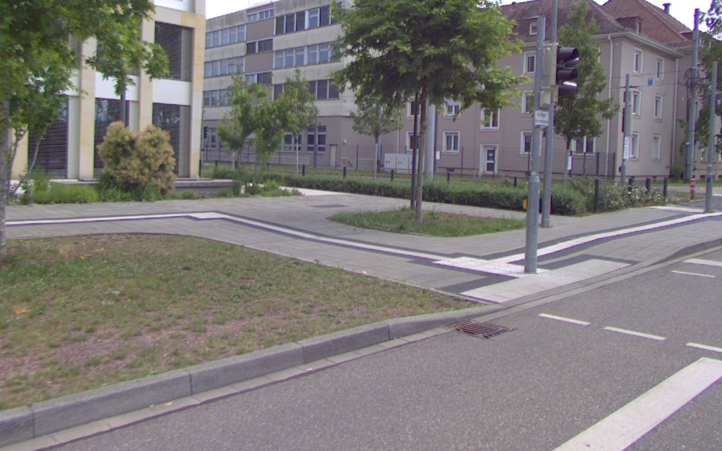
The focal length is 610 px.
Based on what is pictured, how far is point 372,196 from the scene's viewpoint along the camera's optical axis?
1995 cm

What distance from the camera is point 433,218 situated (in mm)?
14284

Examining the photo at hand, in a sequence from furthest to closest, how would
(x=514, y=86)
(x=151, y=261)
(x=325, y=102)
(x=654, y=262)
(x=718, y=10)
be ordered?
(x=325, y=102), (x=718, y=10), (x=514, y=86), (x=654, y=262), (x=151, y=261)

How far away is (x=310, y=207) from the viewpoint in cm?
1607

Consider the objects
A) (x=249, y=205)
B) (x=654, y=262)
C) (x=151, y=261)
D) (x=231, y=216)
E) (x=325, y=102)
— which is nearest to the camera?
(x=151, y=261)

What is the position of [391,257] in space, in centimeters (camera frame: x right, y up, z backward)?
(45, -47, -935)

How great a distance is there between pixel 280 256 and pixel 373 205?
8.47m

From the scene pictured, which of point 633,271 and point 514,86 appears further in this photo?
point 514,86

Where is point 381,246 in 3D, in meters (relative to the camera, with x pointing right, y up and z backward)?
(0.34, -0.34, -10.53)

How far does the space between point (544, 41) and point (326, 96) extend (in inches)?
940

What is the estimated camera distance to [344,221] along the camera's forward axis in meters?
14.0

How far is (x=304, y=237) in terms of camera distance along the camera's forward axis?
1139cm

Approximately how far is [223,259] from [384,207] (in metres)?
8.75

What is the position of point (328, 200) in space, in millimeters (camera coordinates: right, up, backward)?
(-1002, 726, -18207)

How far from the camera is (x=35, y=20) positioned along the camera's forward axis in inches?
307

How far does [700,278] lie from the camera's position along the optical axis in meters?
8.68

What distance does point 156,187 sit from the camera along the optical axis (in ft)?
54.9

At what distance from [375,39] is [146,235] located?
24.8 ft

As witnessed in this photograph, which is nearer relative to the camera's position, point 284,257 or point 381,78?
point 284,257

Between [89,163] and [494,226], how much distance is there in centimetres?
1923

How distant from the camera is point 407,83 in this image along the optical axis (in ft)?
46.9

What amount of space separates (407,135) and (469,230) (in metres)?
43.1

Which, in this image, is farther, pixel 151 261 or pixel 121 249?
pixel 121 249
